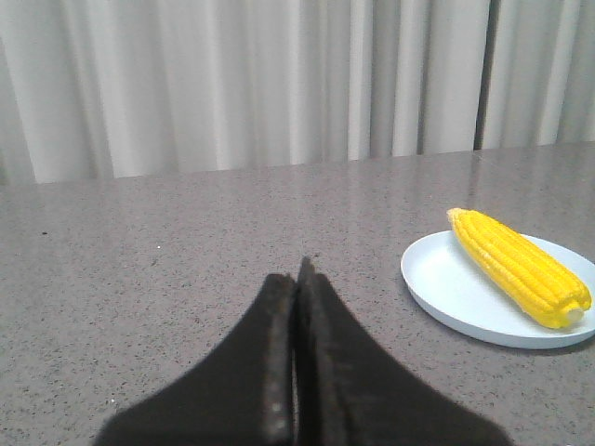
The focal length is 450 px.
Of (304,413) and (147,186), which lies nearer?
(304,413)

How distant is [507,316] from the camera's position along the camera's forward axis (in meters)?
0.398

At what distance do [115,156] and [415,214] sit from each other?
503 mm

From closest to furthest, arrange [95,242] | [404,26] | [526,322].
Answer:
[526,322], [95,242], [404,26]

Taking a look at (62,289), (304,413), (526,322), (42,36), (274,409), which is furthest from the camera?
(42,36)

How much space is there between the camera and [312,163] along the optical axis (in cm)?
83.6

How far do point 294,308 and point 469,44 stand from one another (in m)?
0.807

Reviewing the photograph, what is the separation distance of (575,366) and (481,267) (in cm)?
12.0

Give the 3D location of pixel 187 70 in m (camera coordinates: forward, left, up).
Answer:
(0.750, 0.182, 0.217)

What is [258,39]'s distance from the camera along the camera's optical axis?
0.756 meters

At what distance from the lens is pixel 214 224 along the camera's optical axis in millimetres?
600

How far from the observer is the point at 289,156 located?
0.828 m

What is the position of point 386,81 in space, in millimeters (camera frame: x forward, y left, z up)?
(813, -156, 216)

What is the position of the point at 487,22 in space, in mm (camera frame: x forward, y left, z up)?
(794, -327, 310)

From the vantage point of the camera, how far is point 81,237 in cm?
57.9

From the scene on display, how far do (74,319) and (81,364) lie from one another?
68mm

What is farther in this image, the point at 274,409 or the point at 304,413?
the point at 304,413

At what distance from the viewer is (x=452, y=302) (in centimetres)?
41.8

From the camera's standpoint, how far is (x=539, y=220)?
1.889 ft

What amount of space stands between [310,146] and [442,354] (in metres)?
0.526

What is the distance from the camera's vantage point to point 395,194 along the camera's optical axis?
67.4 centimetres

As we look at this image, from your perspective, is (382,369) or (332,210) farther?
(332,210)

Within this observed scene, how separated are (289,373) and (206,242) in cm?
48.7
